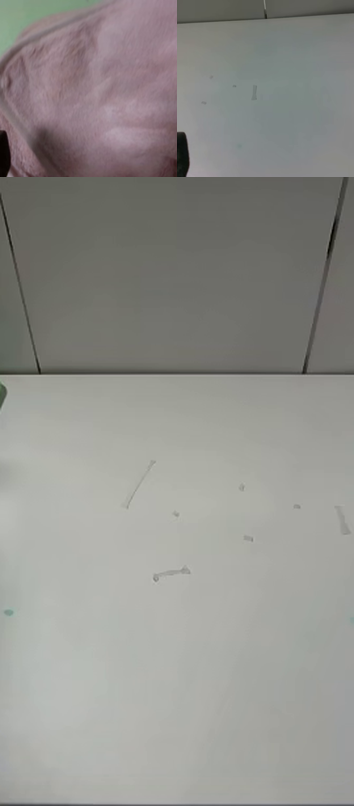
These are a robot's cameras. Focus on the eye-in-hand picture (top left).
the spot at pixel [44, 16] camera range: 205 millimetres.
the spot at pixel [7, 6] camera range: 209 millimetres.
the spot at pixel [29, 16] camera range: 208 millimetres.
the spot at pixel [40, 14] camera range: 207 millimetres.
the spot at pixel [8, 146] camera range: 125 millimetres.
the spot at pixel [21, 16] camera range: 208 millimetres.
